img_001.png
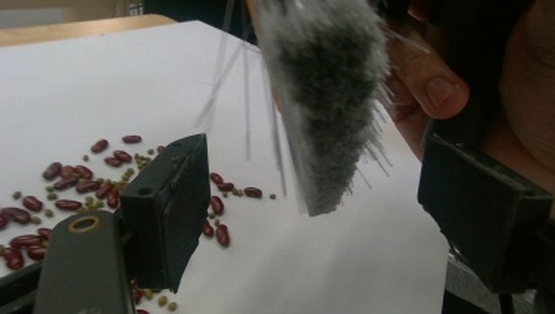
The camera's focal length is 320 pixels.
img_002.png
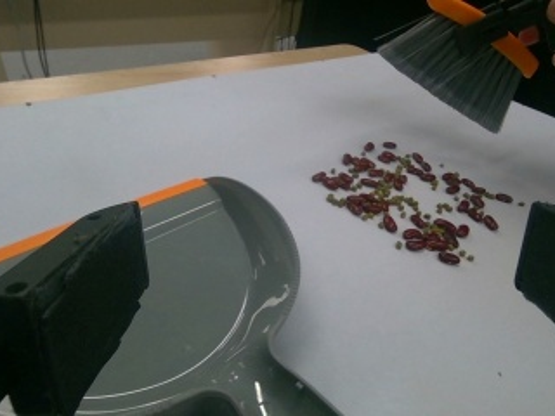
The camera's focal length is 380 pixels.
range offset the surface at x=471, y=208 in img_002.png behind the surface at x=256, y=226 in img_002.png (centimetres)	6.9
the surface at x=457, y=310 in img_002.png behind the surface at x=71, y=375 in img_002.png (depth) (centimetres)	16.2
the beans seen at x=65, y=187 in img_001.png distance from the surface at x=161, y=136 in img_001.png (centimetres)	9.1
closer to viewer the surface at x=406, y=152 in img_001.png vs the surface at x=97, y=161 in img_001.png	surface at x=97, y=161 in img_001.png
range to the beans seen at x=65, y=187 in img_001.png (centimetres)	22.7
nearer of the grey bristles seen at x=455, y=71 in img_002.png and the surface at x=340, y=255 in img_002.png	surface at x=340, y=255 in img_002.png
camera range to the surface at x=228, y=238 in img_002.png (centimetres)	24.5
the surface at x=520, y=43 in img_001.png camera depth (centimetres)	10.7
